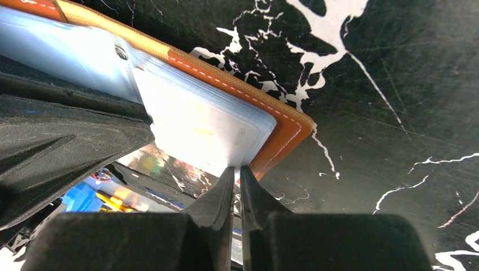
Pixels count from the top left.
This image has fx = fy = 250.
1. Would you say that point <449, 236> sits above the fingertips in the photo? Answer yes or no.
No
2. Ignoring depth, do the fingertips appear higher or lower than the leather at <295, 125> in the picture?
Lower
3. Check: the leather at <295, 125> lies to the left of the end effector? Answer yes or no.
No
